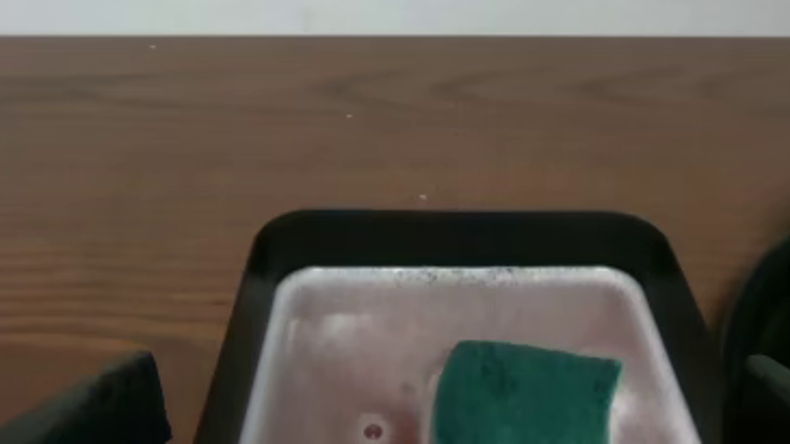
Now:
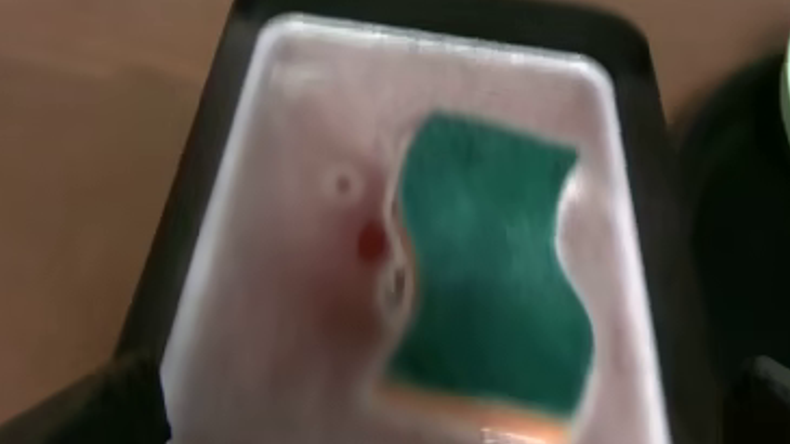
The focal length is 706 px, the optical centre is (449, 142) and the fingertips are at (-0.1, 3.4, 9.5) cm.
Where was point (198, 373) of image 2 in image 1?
out of view
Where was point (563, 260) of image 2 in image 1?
out of view
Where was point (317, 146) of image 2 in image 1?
[343, 396]
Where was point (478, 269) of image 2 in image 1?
out of view
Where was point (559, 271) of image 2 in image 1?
out of view
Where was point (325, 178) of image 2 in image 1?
[354, 430]
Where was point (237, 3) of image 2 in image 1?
[250, 265]
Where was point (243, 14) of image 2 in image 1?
[257, 275]
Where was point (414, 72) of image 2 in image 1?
[436, 305]
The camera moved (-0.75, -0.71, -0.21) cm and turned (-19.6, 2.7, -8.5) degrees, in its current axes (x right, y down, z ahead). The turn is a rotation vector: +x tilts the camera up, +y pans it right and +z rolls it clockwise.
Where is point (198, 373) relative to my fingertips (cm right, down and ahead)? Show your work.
Match in image 1: out of view, so can't triangulate
Depth by eye ≈ 22.8 cm
Right of the camera = (x − centre x) × depth ÷ focal length = (198 − 449) × 22.8 ÷ 706 = -8.1 cm
Down from the camera = (y − centre y) × depth ÷ focal length = (373 − 142) × 22.8 ÷ 706 = 7.5 cm
Offset = (right, down, depth) − fingertips = (-8.1, 7.5, 22.8) − (-0.1, 3.4, 9.5) = (-8.0, 4.1, 13.3) cm
Between the fingers? no
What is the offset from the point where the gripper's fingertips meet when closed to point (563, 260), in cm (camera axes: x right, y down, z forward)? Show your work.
Match in image 1: out of view, so can't triangulate
Depth by eye ≈ 28.1 cm
Right of the camera = (x − centre x) × depth ÷ focal length = (563 − 449) × 28.1 ÷ 706 = 4.5 cm
Down from the camera = (y − centre y) × depth ÷ focal length = (260 − 142) × 28.1 ÷ 706 = 4.7 cm
Offset = (right, down, depth) − fingertips = (4.5, 4.7, 28.1) − (-0.1, 3.4, 9.5) = (4.6, 1.3, 18.6) cm
Between the fingers? no
